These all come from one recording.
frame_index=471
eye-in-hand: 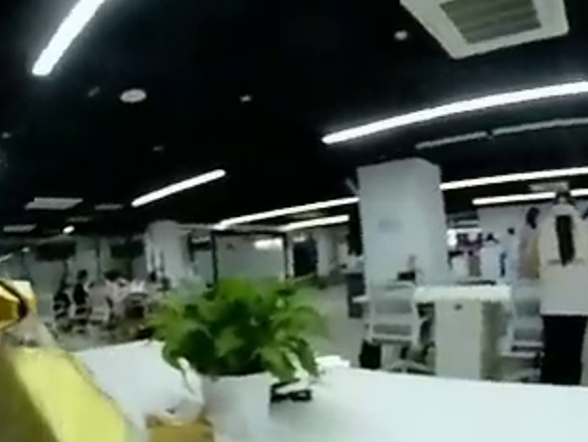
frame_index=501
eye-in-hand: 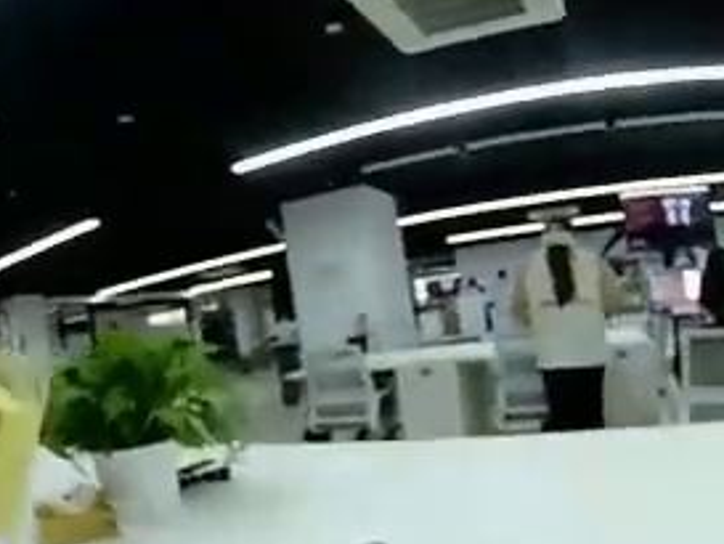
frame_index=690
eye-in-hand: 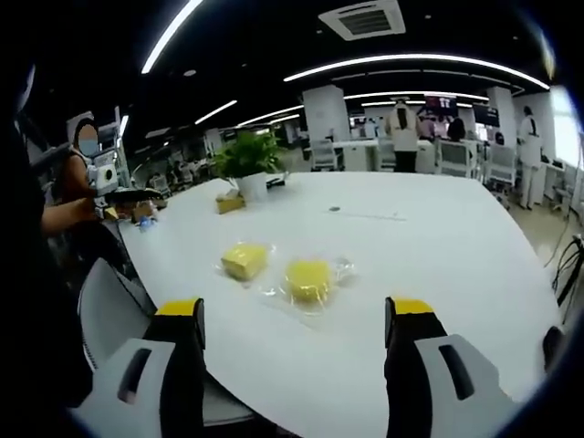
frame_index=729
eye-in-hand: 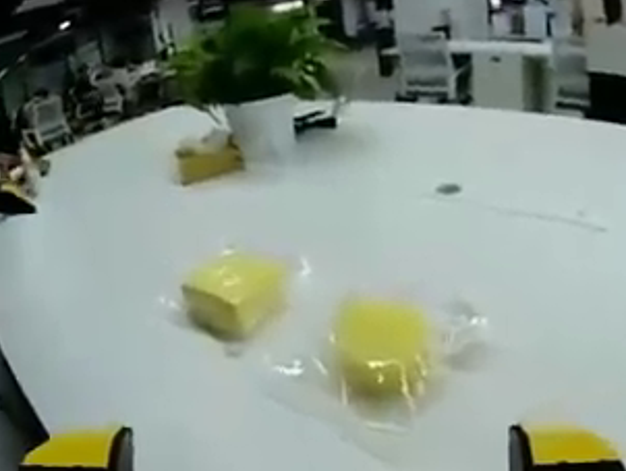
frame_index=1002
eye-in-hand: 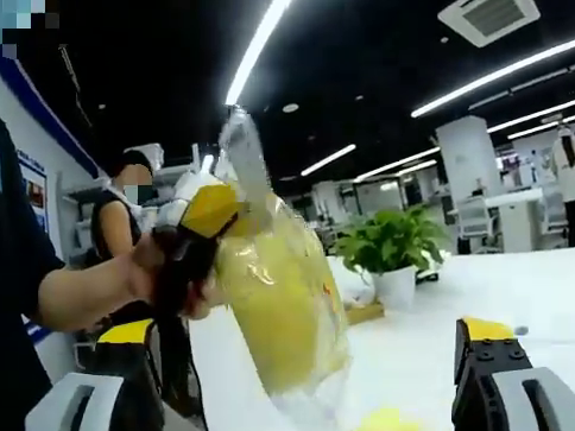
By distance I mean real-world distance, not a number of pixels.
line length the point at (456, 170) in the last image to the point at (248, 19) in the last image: 496 cm
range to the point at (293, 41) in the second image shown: 311 cm
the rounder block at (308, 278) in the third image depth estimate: 32 cm
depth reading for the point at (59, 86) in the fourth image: 491 cm
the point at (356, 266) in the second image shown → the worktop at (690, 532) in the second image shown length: 550 cm
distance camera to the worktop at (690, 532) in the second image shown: 51 cm
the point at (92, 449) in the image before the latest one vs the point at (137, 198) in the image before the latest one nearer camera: the point at (92, 449) in the image before the latest one
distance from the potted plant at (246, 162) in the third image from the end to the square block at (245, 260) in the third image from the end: 55 cm
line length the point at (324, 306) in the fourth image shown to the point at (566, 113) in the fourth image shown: 301 cm
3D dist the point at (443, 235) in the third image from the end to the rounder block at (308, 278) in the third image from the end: 37 cm
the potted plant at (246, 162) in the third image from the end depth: 82 cm
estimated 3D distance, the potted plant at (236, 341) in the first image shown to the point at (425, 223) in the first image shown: 524 cm
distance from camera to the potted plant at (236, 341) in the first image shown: 67 cm
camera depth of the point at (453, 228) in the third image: 40 cm
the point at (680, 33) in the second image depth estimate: 320 cm
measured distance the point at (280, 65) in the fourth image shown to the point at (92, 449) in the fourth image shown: 83 cm
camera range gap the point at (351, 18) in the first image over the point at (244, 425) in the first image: 185 cm
